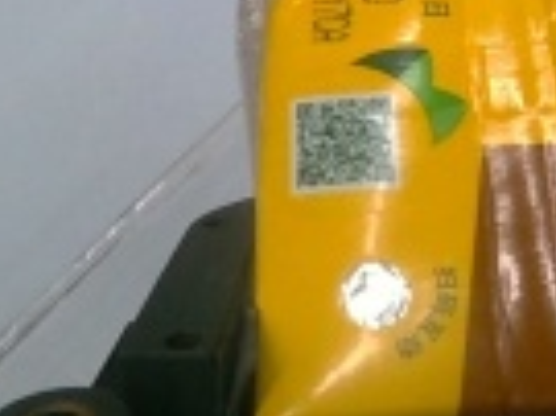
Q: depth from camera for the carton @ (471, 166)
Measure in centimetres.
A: 7.8 cm
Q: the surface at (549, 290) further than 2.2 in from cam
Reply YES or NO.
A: YES
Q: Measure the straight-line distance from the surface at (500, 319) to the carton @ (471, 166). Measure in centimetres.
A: 1.4 cm
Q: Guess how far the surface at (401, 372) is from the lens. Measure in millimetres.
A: 74 mm
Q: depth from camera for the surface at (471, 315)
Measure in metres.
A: 0.074 m
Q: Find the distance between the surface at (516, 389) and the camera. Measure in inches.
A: 2.8 in
